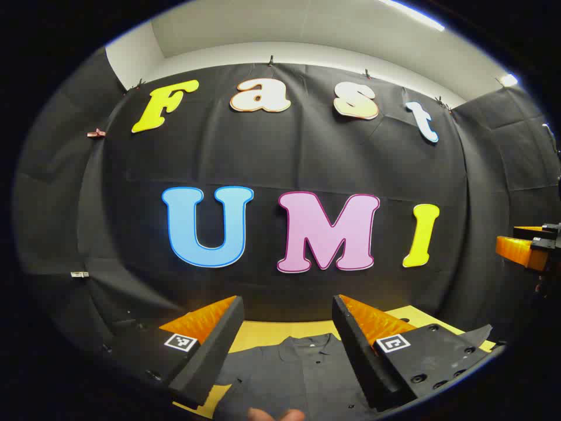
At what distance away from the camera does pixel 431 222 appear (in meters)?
0.60

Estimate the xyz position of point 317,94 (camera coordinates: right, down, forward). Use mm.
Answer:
(144, -536, 613)

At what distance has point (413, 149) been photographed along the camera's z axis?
60.3cm

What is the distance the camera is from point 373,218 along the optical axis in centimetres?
60.0

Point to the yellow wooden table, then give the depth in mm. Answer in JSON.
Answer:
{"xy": [260, 333], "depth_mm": 579}

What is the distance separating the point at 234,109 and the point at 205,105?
13.6 centimetres

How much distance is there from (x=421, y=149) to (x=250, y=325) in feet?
3.68

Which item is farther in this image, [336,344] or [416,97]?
[416,97]

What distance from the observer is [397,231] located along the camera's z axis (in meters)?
0.60

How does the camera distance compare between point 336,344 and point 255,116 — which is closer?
point 336,344

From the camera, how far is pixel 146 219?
59.1 cm

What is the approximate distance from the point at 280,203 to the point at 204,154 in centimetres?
33.7

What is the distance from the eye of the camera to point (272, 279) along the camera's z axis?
0.62 m

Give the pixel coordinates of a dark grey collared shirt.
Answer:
[295,374]

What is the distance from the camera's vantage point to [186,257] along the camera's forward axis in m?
0.59

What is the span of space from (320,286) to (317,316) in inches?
7.09

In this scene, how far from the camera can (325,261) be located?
0.61m

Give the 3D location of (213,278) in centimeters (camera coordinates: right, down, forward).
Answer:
(-25.2, 28.2, 61.7)
